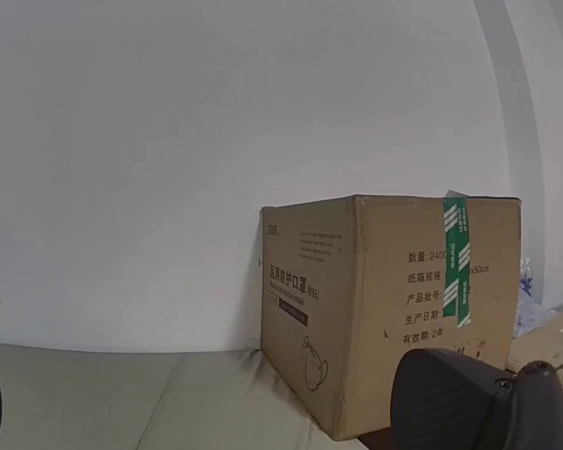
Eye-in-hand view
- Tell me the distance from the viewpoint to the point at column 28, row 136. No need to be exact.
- 93 centimetres.
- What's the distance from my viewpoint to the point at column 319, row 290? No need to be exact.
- 79 centimetres.
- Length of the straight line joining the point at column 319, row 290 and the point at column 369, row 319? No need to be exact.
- 16 centimetres.
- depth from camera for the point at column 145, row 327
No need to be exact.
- 108 centimetres.
